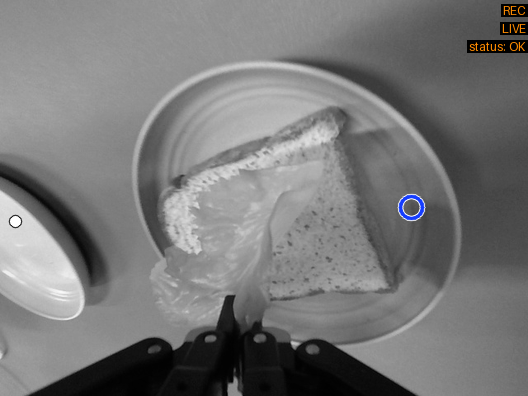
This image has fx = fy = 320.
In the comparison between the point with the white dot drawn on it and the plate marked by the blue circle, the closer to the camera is the plate marked by the blue circle.
